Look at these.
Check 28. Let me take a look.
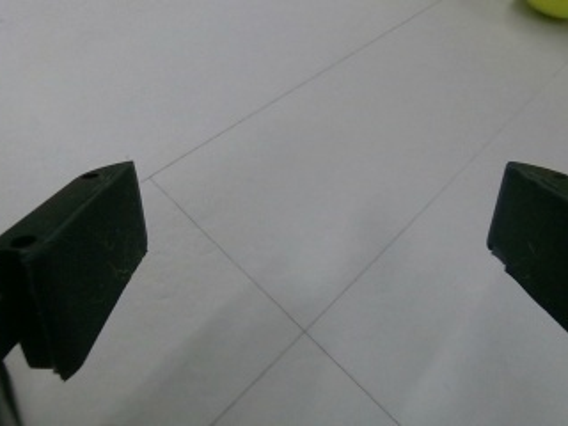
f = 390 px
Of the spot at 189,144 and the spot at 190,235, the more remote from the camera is the spot at 189,144.
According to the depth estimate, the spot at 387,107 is 0.196 m from the camera.
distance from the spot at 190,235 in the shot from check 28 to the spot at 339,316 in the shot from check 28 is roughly 0.063 m
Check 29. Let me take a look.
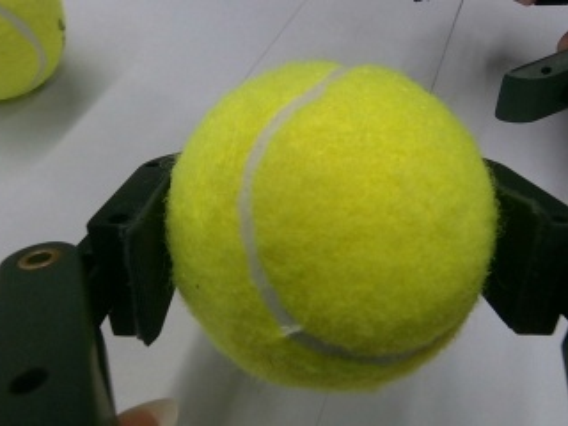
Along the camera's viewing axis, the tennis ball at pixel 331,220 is 0.065 m out.
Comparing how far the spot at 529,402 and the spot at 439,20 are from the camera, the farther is the spot at 439,20.
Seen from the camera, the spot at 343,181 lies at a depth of 0.065 m.
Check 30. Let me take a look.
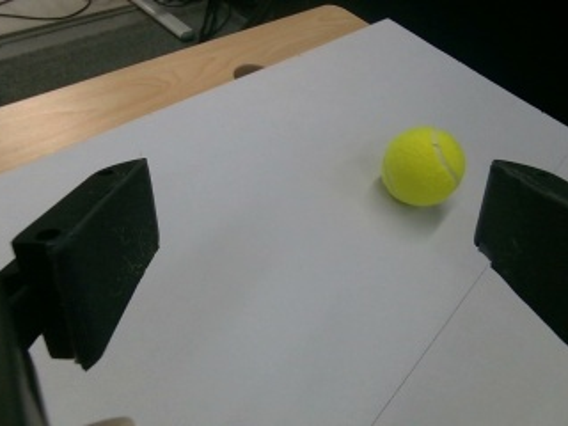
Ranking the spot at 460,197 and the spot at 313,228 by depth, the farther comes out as the spot at 460,197.
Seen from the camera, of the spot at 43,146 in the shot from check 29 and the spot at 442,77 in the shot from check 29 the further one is the spot at 442,77 in the shot from check 29.
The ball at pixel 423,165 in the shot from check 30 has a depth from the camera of 0.293 m.
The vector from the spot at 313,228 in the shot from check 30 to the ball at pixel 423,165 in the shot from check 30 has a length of 0.097 m.
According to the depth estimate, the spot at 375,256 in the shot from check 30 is 0.297 m from the camera.
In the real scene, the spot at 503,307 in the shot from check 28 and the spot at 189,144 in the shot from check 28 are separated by 0.143 m, point to point.
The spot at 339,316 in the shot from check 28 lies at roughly 0.131 m from the camera.
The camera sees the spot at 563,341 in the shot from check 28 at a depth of 0.129 m.
